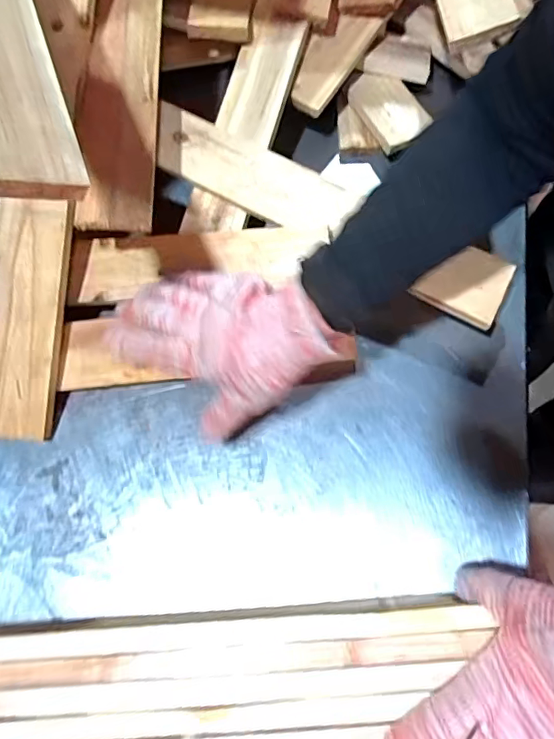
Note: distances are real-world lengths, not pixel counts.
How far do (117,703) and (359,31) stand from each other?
60.9 centimetres

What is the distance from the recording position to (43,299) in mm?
450

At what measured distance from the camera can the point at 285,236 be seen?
1.499ft

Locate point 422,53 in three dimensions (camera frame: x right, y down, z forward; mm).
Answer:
(163, -354, 540)

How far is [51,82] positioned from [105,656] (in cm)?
36.4

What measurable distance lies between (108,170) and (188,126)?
116 millimetres

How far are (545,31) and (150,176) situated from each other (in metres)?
0.306

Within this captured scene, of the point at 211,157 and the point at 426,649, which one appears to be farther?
the point at 211,157

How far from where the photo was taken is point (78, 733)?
0.372 m

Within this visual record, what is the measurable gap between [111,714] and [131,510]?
13.7 centimetres

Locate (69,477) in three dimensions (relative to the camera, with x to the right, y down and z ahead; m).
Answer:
(-0.174, 0.086, 0.478)

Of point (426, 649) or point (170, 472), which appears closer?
point (426, 649)

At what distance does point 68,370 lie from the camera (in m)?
0.479

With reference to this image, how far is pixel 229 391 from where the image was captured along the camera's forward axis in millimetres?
397

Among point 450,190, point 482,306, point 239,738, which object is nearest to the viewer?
point 450,190

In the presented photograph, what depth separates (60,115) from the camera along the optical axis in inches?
11.57

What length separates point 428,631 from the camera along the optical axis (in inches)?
14.53

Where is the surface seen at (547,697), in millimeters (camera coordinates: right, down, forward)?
(153, 180, 324)

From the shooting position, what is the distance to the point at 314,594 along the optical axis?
1.460ft

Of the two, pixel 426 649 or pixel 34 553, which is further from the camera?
pixel 34 553

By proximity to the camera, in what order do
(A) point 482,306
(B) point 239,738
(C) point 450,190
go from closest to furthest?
1. (C) point 450,190
2. (B) point 239,738
3. (A) point 482,306

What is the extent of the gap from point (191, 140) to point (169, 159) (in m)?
0.028

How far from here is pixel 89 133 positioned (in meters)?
0.411
